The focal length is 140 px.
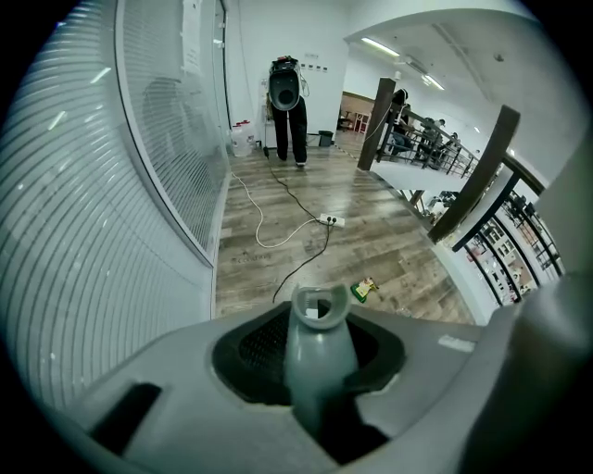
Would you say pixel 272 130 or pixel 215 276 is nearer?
pixel 215 276

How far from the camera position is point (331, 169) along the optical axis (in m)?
1.855

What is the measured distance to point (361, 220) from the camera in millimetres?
1200

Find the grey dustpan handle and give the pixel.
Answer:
[318, 339]

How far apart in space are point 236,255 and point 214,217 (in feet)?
1.344

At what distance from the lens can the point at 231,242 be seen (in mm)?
982

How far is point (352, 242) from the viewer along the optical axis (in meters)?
1.036

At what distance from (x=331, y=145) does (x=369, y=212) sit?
7.340 ft

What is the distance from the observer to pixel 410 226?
1202mm

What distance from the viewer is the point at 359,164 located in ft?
6.452

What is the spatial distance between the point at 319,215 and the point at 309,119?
229.5 centimetres

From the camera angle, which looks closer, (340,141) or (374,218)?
(374,218)

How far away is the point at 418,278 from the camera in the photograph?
2.766 ft

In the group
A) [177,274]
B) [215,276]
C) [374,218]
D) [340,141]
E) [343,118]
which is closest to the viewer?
[177,274]

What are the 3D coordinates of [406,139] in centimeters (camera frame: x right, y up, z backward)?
(244.1, 220.1, -236.8)

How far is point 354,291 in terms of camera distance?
2.564 ft

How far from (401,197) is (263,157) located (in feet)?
6.869

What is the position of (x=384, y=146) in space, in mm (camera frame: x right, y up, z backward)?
(1317, 1370, -1757)
